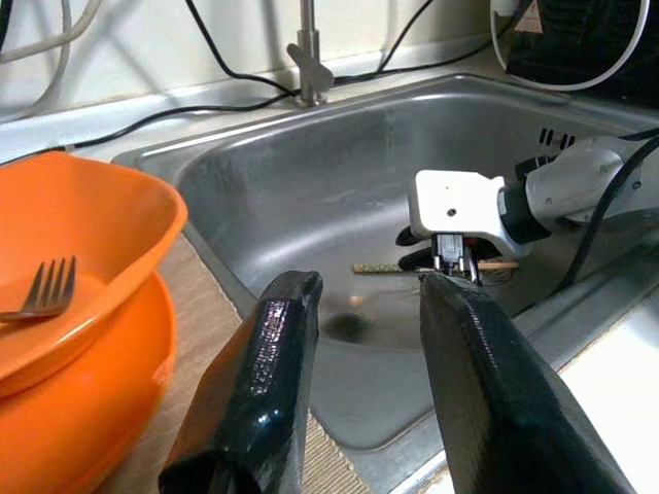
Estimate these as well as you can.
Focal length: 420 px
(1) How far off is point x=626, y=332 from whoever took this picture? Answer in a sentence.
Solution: I'd say 22.9 centimetres.
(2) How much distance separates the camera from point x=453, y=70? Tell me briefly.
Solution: 68.6 centimetres or so.
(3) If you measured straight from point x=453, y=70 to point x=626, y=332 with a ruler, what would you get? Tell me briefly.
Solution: Close to 57.5 centimetres.
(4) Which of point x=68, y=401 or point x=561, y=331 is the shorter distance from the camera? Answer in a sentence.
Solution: Point x=68, y=401 is nearer the lens.
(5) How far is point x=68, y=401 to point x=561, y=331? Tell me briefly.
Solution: Around 25.2 centimetres, point to point.
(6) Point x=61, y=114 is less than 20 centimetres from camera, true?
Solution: No.
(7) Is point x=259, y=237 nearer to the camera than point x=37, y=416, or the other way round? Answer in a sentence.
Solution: Point x=37, y=416 is closer to the camera.
